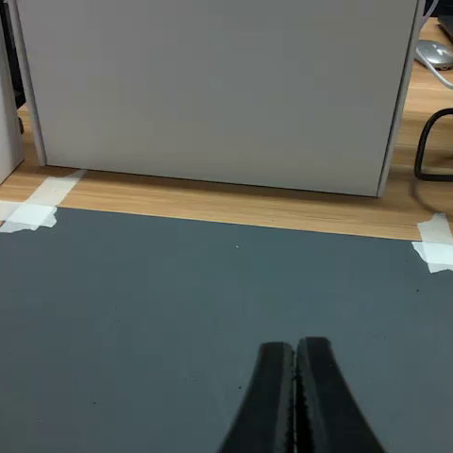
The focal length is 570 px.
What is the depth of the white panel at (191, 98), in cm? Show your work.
True span ≈ 35.3 cm
Edges: (27, 98), (405, 98)
Span in the image = 405 − 27 = 378 px
Depth = focal length × true span ÷ span in the image = 570 × 35.3 ÷ 378 = 53.2 cm
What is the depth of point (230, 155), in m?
0.57
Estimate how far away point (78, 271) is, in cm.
45.4
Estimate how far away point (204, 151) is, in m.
0.57
